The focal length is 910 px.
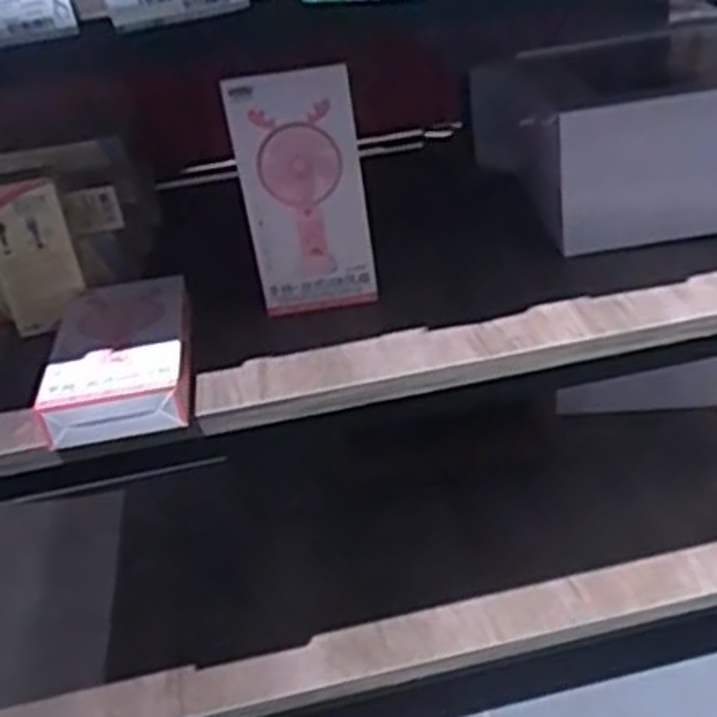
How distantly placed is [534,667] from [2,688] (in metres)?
0.710

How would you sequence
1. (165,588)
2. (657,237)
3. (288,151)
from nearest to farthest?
(288,151) → (657,237) → (165,588)

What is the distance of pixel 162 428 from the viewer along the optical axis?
806 millimetres

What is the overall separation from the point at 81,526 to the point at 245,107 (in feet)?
2.392

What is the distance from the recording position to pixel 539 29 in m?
1.268

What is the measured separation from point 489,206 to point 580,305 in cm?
45.5

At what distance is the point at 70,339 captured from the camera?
3.040 feet

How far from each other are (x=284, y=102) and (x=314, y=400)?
28.3 cm

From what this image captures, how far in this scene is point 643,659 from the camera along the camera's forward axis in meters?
1.096

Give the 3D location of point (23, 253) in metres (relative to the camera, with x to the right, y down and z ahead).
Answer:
(-0.349, -0.109, 0.988)

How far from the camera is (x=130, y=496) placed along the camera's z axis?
1.349 m

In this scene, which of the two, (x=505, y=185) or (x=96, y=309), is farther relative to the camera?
(x=505, y=185)

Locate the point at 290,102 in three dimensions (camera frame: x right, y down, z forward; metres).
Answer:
(-0.063, -0.240, 0.878)

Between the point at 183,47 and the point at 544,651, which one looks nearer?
the point at 183,47

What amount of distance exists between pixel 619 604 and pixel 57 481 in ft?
2.118

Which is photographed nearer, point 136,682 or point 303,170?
point 303,170

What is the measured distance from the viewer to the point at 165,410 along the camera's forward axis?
796 millimetres

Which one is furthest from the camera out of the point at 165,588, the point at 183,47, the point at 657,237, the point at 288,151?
the point at 165,588

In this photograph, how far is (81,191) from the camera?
104.1cm

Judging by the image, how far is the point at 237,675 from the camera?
1.033 meters

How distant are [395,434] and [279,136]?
0.553 m

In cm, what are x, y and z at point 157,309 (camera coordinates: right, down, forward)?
(-20.5, -4.9, 95.6)

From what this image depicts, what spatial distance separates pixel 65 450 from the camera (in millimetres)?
809
